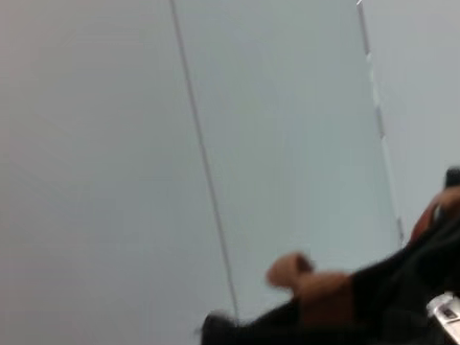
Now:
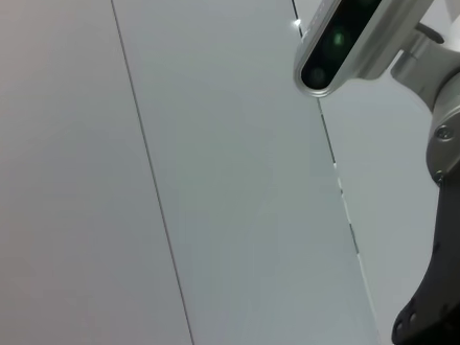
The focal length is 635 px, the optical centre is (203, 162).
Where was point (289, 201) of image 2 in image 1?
[316, 78]
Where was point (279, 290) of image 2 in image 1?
[302, 166]
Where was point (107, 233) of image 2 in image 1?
[131, 98]
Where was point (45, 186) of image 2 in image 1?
[68, 45]
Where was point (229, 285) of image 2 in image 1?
[252, 158]
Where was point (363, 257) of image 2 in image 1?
[388, 139]
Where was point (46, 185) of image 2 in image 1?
[69, 44]
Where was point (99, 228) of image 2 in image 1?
[123, 92]
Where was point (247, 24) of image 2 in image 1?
out of view
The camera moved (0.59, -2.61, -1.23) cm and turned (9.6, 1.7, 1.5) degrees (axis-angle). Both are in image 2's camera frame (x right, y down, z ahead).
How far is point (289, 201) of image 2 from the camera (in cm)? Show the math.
Same point in image 1: (316, 78)
Lens distortion: small
Without the rotation = (316, 78) rotated by (-9.6, -1.7, -1.5) degrees = (295, 182)
Shift in y = 182 - 201 = -19 px
Pixels from centre = 182 - 162 = 20 px
Depth = (focal length * move down - pixels from centre * move ahead) / shift = (635 * (-2.61) - 20 * (-1.23)) / (-19) = (-1657.35 - (-24.6)) / (-19) = -1632.75 / (-19) = 85.9 cm
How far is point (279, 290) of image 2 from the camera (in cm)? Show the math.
Same point in image 1: (302, 166)
Lens distortion: small
Without the rotation = (302, 166) rotated by (-9.6, -1.7, -1.5) degrees = (286, 271)
Shift in y = 271 - 290 = -19 px
Pixels from centre = 271 - 162 = 109 px
Depth = (focal length * move down - pixels from centre * move ahead) / shift = (635 * (-2.61) - 109 * (-1.23)) / (-19) = (-1657.35 - (-134.07)) / (-19) = -1523.28 / (-19) = 80.2 cm
